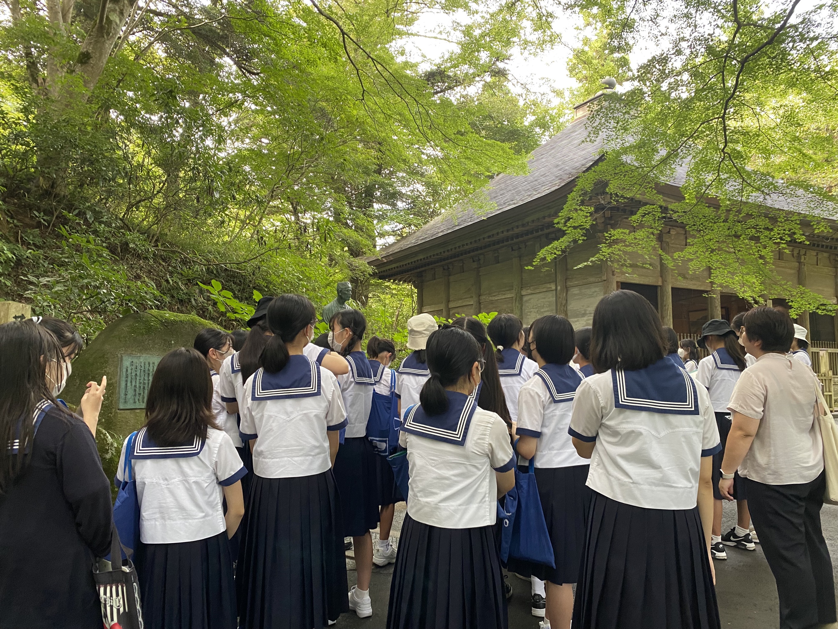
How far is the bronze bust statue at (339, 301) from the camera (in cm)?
439.5
